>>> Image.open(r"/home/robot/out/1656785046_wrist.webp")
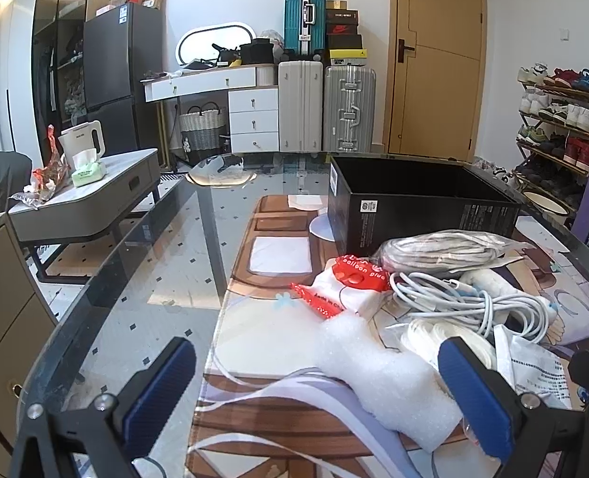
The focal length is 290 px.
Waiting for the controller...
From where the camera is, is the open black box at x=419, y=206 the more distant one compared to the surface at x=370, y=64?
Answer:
No
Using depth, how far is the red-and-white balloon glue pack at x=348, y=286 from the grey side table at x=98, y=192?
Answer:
~0.946m
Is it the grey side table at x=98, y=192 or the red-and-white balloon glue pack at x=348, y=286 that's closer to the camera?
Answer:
The red-and-white balloon glue pack
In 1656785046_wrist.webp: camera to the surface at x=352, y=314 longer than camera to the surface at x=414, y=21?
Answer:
No
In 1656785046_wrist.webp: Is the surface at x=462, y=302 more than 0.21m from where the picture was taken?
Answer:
No
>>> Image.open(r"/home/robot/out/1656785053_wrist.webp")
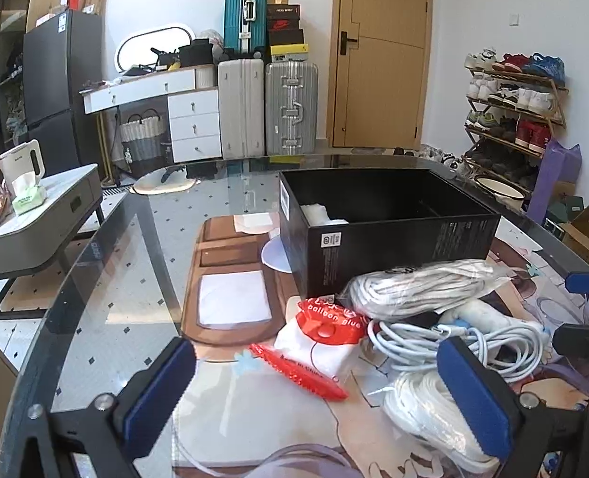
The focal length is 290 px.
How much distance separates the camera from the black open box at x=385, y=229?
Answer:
~0.190m
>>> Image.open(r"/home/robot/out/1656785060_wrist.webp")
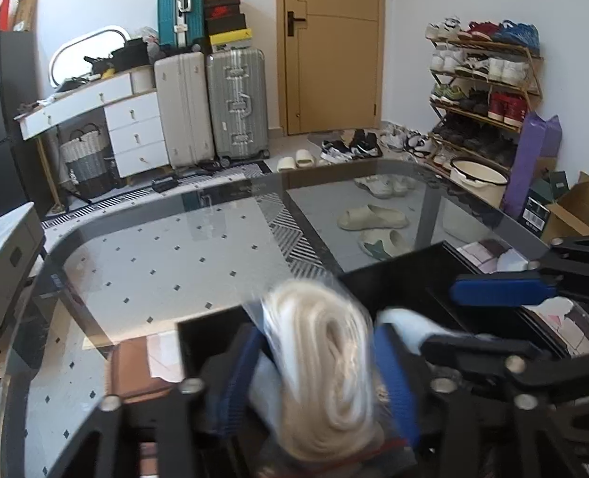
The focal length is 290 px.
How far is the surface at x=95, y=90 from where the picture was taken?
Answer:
~1.228m
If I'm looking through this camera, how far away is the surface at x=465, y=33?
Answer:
~1.033m
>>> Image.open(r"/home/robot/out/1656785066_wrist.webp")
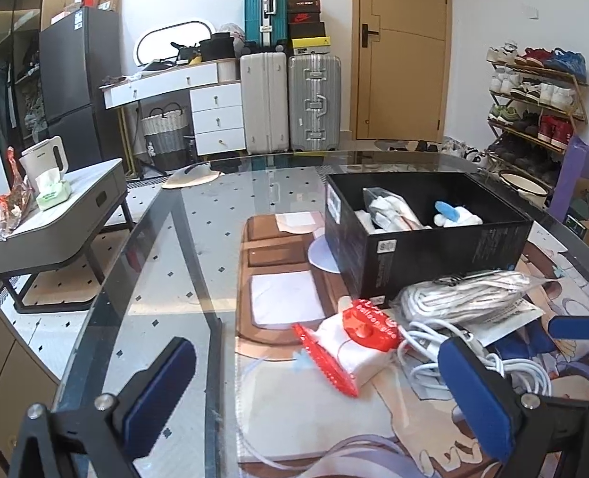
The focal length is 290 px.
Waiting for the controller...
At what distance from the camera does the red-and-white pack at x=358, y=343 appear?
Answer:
~0.175m
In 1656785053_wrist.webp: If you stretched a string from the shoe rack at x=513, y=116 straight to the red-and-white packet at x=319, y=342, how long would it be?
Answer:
~1.916m
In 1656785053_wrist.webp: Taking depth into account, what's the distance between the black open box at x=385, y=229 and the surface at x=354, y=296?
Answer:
~0.051m
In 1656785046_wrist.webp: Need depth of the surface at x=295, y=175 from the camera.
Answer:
~0.506m
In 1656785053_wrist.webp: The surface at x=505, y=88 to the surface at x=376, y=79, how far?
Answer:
~1.222m
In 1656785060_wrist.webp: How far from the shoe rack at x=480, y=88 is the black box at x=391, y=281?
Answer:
~1.713m
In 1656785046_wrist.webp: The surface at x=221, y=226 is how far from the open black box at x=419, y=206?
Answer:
~0.225m
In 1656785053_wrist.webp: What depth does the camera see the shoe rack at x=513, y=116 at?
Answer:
~1.285m
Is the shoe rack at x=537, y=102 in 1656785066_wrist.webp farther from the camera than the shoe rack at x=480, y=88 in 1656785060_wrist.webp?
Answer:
No
